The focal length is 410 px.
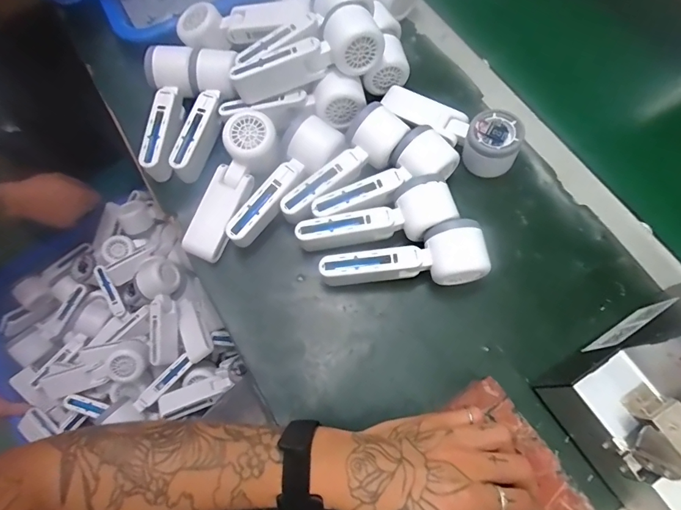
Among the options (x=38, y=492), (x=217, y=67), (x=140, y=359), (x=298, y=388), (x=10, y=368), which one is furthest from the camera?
(x=10, y=368)

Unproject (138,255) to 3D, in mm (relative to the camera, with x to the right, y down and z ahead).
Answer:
(-360, 2, 739)

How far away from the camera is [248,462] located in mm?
315

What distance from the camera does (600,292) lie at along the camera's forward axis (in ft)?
1.409

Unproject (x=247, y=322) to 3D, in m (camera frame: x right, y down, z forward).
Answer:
(-0.097, 0.070, 0.431)

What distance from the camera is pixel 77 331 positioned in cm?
73.5

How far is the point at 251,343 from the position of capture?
16.64 inches

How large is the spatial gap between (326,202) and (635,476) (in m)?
0.351

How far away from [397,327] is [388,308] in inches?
0.85

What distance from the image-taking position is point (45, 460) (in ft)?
1.022

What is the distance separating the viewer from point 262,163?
45.5 cm

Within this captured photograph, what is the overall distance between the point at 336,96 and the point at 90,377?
1.833ft

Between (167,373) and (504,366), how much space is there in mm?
503

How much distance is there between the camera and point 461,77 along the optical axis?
20.61 inches

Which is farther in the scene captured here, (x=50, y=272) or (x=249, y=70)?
(x=50, y=272)

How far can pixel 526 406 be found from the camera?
0.396 m

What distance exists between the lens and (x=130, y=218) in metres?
0.745

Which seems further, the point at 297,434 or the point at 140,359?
the point at 140,359

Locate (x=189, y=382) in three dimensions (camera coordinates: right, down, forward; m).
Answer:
(-0.244, 0.207, 0.669)

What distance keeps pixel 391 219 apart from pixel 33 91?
60.2 cm

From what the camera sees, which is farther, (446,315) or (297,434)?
(446,315)

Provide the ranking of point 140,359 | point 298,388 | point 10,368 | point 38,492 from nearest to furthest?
point 38,492 < point 298,388 < point 140,359 < point 10,368

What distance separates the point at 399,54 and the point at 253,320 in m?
0.339
